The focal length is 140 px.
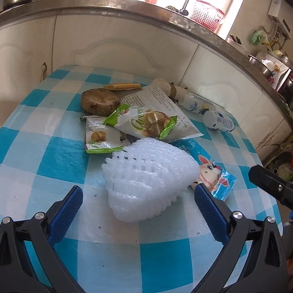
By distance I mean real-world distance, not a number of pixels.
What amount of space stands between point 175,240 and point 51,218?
0.12 m

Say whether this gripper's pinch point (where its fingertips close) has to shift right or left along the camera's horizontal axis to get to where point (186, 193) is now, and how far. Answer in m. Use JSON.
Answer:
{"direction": "right", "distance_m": 0.059}

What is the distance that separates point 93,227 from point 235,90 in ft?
1.91

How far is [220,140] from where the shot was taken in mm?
282

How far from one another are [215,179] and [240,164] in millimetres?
137

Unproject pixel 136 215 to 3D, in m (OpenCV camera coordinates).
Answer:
(-0.007, 0.050, 0.091)

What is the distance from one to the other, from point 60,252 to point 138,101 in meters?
0.22

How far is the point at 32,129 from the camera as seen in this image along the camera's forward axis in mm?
138

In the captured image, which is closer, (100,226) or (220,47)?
(100,226)

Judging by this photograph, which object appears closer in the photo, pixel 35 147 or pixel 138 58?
pixel 35 147

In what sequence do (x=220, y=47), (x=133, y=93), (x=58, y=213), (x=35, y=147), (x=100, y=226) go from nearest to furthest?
(x=58, y=213), (x=100, y=226), (x=35, y=147), (x=133, y=93), (x=220, y=47)

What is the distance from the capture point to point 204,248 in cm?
11.6

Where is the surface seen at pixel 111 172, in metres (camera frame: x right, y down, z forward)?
(-0.028, 0.021, 0.107)

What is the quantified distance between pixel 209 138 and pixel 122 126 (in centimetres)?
19.4

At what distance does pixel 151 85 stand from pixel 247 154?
301 mm

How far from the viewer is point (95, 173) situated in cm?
13.7

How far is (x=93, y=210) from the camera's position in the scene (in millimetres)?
113

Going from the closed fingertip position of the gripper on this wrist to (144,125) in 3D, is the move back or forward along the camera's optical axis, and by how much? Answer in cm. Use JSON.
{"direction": "forward", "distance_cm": 2.6}

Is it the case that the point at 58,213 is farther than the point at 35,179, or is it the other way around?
the point at 35,179

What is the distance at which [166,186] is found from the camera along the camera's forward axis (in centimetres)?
9.3

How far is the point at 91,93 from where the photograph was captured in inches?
7.44

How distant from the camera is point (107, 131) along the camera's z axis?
158 millimetres

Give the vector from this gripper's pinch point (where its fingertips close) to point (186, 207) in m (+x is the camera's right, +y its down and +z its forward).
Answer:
(0.057, 0.036, 0.017)

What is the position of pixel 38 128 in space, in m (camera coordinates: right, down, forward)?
(-0.145, -0.024, 0.143)

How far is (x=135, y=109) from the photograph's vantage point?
169 millimetres

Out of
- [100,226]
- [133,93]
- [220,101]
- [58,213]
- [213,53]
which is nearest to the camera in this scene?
[58,213]

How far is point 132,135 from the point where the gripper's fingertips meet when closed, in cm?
6.4
